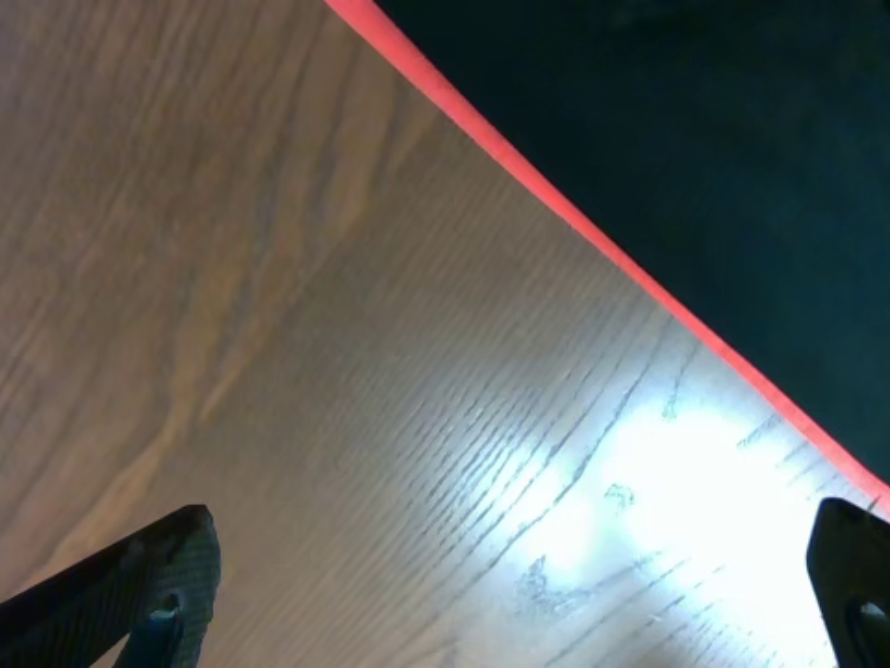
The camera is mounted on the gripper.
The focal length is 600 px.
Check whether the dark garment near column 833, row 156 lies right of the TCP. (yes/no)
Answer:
Yes
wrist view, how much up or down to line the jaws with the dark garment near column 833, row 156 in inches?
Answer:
Up: 1.3 inches
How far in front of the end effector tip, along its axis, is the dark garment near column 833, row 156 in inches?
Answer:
~7.8 inches
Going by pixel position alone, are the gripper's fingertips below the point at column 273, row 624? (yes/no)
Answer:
No
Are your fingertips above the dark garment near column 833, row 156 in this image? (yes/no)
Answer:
No
